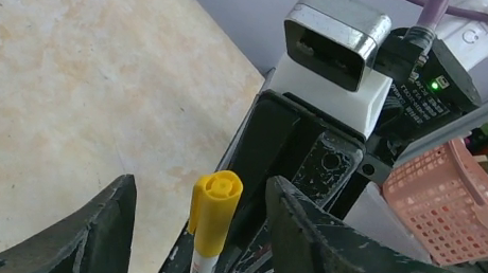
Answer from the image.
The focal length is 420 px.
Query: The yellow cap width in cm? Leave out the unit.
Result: 1.4
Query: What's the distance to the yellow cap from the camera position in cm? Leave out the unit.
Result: 12.5
